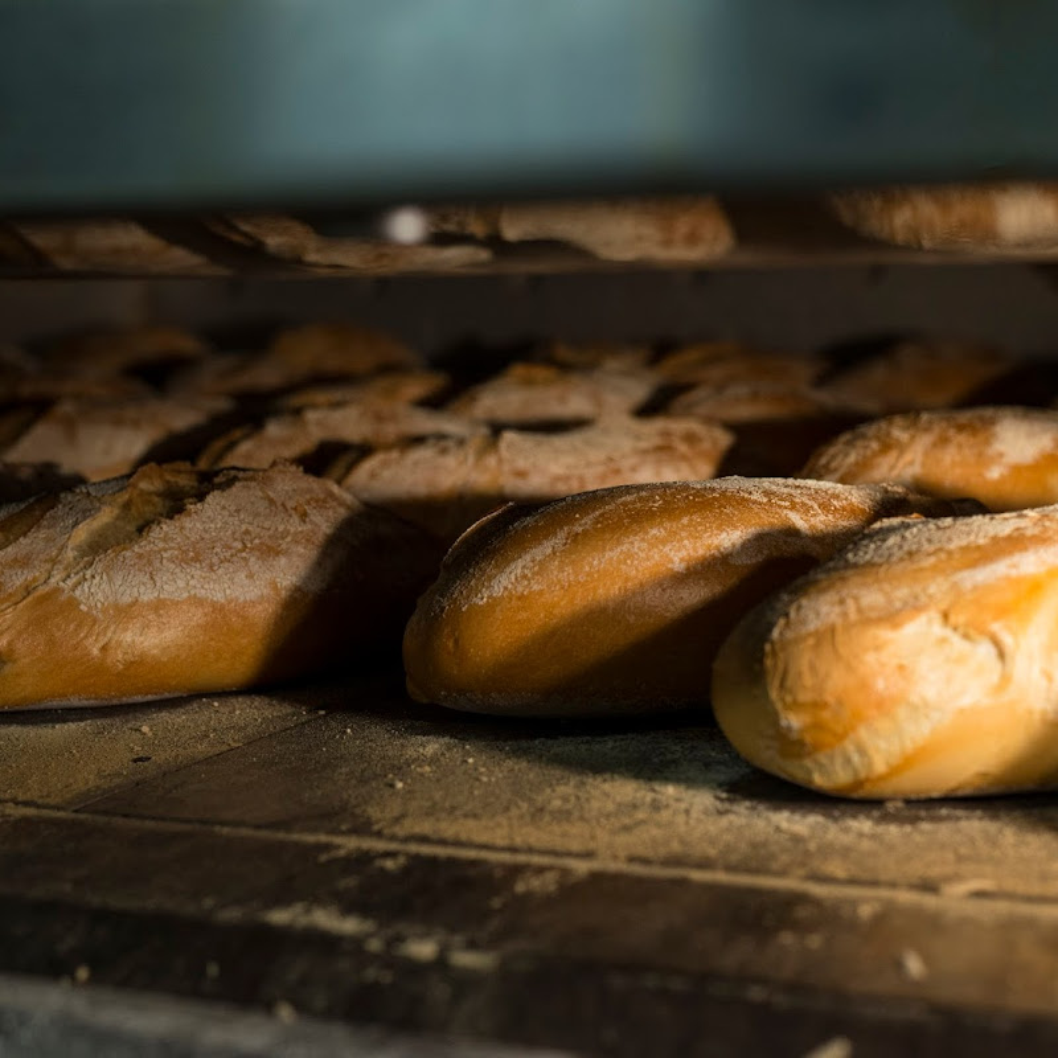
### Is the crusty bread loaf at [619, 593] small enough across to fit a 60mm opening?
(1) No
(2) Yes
1

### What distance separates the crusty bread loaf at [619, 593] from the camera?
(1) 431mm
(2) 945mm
2

